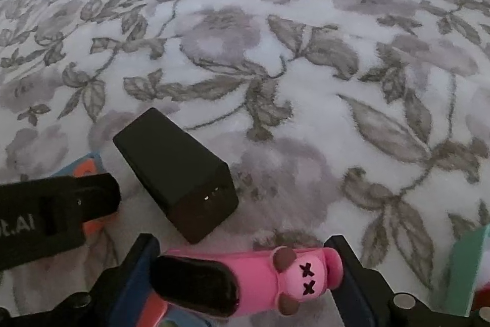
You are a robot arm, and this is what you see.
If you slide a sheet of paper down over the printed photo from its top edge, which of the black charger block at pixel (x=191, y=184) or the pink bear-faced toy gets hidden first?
the black charger block
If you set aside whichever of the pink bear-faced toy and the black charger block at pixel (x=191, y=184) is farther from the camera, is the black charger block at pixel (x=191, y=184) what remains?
no
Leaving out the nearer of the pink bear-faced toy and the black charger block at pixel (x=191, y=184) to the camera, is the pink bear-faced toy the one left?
no
